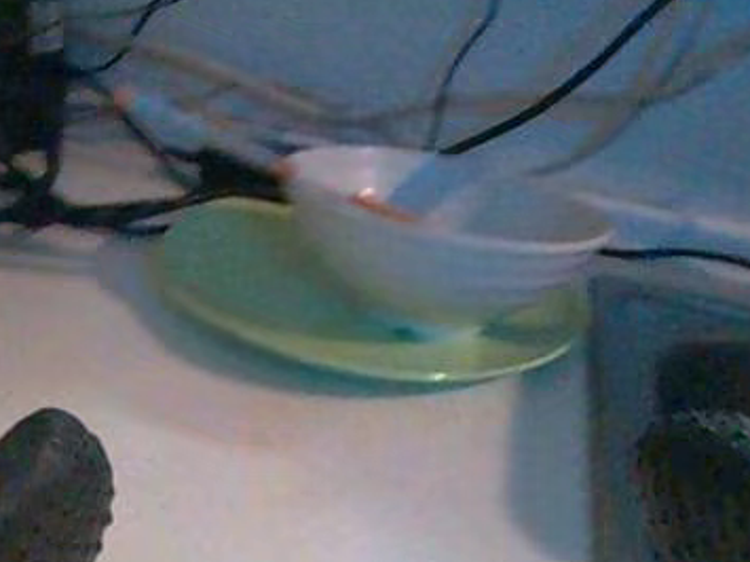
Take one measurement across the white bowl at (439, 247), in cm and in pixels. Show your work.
Actual size ~ 12.6 cm
Opposite edges: (294, 209), (570, 282)
Size in the image = sqrt((570 - 294)**2 + (282 - 209)**2) = 285 px
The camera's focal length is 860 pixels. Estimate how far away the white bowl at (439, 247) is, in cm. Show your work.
Depth = focal length * actual size / size in the image = 860 * 12.6 / 285 = 38.0 cm
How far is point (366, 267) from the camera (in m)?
0.373
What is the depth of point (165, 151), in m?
0.622
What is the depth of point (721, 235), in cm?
57.0
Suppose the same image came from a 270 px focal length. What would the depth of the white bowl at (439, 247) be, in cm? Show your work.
Depth = focal length * actual size / size in the image = 270 * 12.6 / 285 = 11.9 cm
